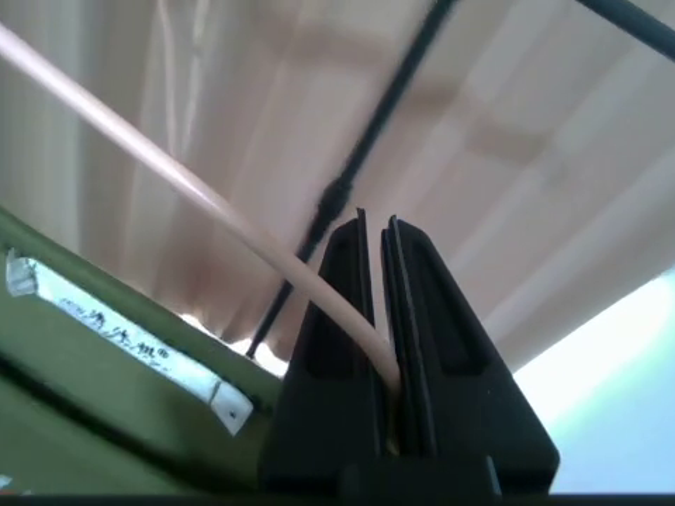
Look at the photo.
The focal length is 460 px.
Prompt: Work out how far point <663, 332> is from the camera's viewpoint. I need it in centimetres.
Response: 87.1

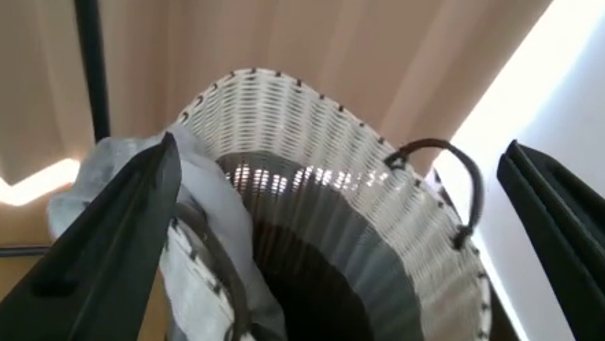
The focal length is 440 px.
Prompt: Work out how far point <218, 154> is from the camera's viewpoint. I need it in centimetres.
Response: 65.2

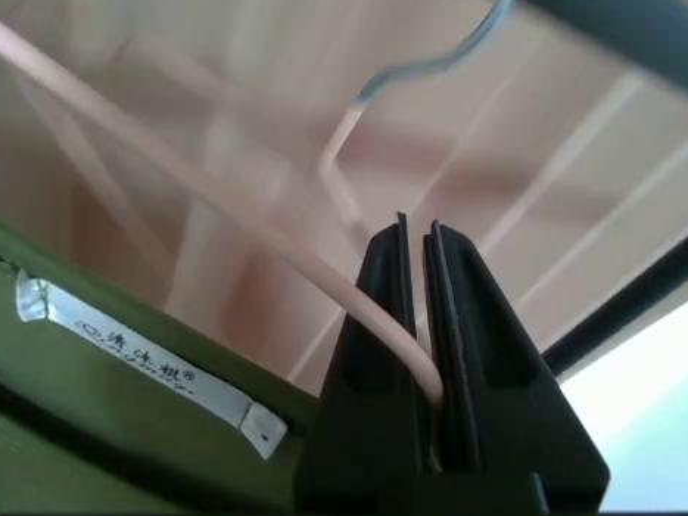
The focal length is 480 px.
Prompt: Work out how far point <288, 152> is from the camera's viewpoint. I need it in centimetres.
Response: 46.6

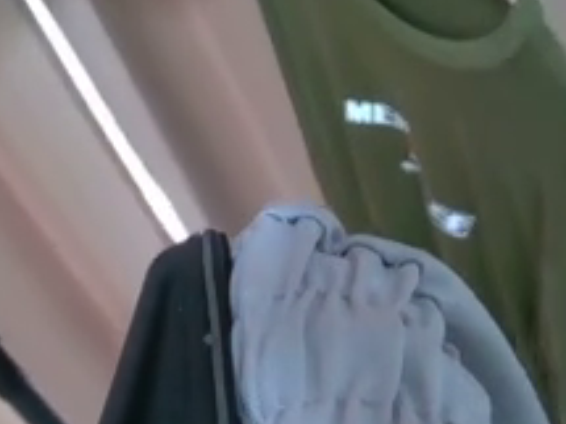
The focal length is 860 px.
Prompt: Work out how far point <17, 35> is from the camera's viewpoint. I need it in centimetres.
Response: 69.0

